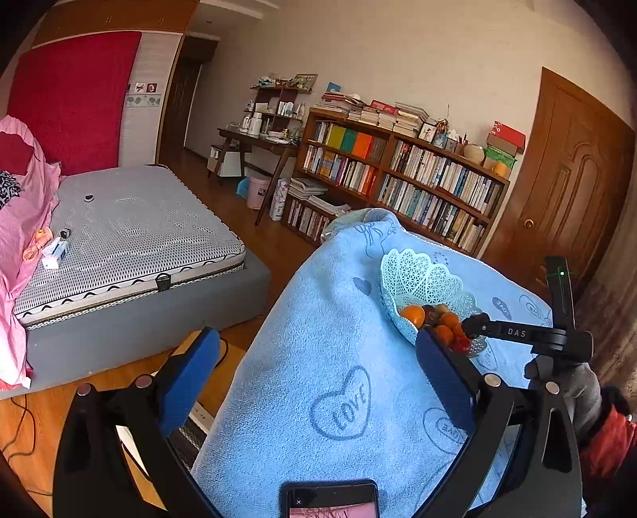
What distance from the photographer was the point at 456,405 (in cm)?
6.9

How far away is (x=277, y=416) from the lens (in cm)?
15.6

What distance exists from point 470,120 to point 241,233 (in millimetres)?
1964

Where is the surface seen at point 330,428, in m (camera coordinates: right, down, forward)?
(0.011, 0.134, 0.164)

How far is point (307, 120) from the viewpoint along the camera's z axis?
186.0cm

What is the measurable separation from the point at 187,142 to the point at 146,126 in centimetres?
229.0

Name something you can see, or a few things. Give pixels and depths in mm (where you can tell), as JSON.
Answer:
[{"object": "bookshelf", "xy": [398, 175], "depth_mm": 1530}, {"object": "phone", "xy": [330, 500]}, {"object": "basket", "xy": [421, 279], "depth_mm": 418}]

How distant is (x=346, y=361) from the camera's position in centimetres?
21.8

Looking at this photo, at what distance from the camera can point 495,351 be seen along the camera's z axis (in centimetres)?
34.1

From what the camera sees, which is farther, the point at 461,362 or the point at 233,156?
the point at 233,156

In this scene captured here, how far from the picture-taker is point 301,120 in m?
2.148

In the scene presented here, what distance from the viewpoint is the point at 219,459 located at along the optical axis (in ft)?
0.394

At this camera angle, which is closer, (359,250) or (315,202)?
(359,250)

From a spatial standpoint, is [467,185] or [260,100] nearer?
[467,185]

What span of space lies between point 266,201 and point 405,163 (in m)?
1.231

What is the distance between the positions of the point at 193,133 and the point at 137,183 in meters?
3.625

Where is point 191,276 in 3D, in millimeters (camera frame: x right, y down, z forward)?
(-500, 62, 897)

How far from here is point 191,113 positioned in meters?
4.102
